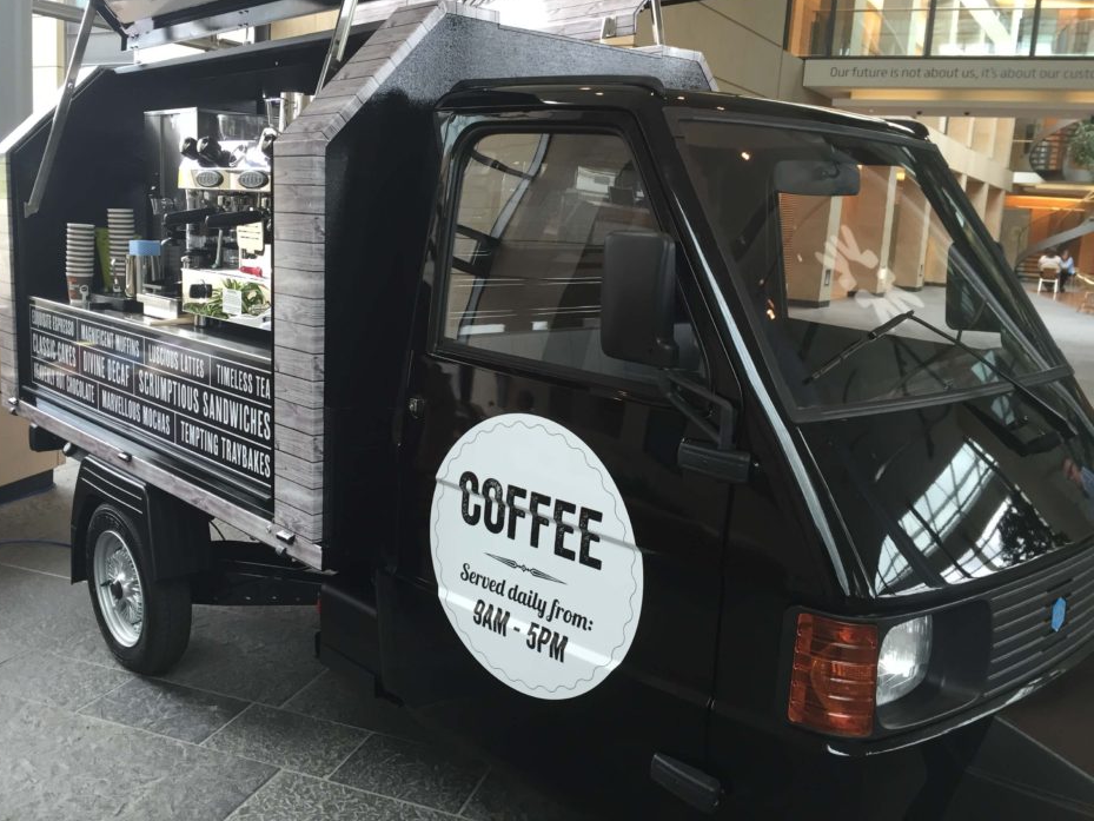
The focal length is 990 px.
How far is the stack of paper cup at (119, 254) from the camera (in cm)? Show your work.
Edge pixels: (120, 208), (123, 287)
True span: about 37.6 cm
Span in pixels = sqrt((123 - 120)^2 + (287 - 208)^2) = 79 px
Depth = focal length * true span / span in pixels = 990 * 37.6 / 79 = 471.2 cm
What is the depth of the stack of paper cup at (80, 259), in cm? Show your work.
Edge pixels: (80, 223), (80, 304)
True span: about 36.9 cm
Span in pixels = 304 - 223 = 81 px
Depth = focal length * true span / span in pixels = 990 * 36.9 / 81 = 451.0 cm
